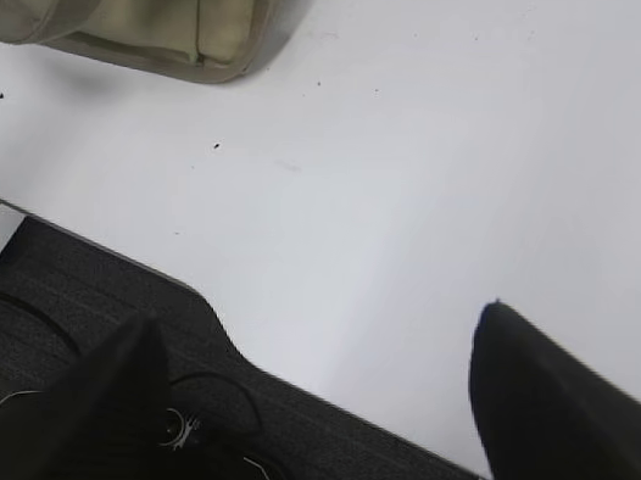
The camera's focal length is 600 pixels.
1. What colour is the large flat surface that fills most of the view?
White
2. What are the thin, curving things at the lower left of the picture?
Cables or cords
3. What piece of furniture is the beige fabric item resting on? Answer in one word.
Table
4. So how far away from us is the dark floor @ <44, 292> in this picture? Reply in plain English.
That's 1095 millimetres.
